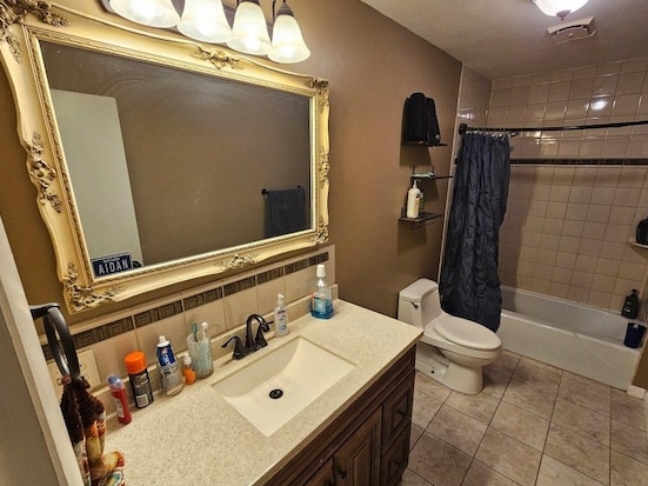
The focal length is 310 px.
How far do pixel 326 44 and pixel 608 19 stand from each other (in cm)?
149

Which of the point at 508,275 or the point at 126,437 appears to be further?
the point at 508,275

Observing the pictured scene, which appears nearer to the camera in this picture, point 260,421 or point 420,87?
point 260,421

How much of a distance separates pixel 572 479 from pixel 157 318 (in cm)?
206

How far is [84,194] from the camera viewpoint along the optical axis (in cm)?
83

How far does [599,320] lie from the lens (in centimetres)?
251

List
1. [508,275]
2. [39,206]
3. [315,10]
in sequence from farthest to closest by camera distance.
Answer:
[508,275] > [315,10] > [39,206]

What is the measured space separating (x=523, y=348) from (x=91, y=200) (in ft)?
9.49

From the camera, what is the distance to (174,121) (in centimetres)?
98

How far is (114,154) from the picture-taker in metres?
0.88

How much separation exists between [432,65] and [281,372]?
1964 millimetres

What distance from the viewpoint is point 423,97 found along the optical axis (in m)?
1.78

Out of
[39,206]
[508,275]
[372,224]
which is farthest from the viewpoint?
[508,275]

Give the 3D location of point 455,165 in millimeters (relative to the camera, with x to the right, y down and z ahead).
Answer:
(1042, -609, 2427)

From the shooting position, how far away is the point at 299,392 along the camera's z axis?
116 centimetres

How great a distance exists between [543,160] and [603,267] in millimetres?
1014

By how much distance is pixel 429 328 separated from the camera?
213cm

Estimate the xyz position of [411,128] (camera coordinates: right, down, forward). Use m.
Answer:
(0.51, -0.66, 1.79)

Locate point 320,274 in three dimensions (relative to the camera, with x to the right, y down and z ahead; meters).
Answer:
(-0.01, 0.14, 1.41)

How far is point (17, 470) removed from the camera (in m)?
0.27

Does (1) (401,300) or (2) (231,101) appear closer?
(2) (231,101)

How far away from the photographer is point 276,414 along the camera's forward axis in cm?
107

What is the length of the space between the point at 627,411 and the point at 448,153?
205cm
